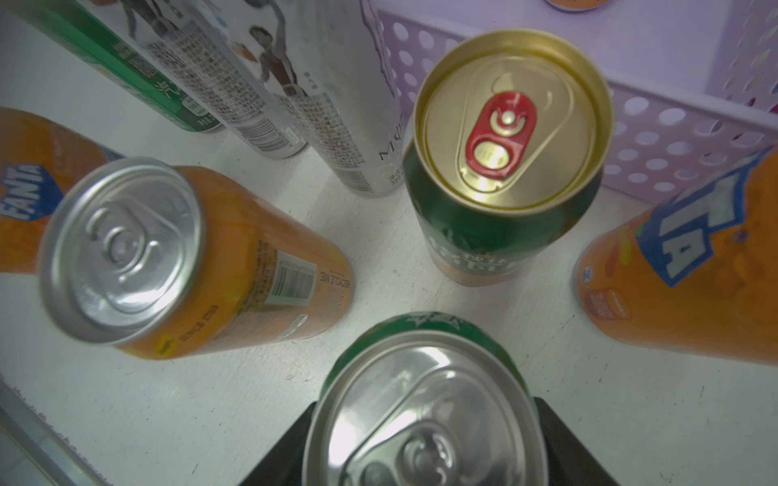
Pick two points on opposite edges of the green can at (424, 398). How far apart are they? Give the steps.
True size ≈ 5.3 cm
Edge pixels: (319, 398), (533, 398)
Size in pixels = 533 - 319 = 214 px
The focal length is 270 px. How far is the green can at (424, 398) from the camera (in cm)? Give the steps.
Depth = focal length × true size / size in pixels = 270 × 5.3 / 214 = 6.7 cm
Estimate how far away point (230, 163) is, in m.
0.22
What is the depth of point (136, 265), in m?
0.08
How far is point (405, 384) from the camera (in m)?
0.07
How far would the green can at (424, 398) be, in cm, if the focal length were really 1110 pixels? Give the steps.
Depth = focal length × true size / size in pixels = 1110 × 5.3 / 214 = 27.5 cm
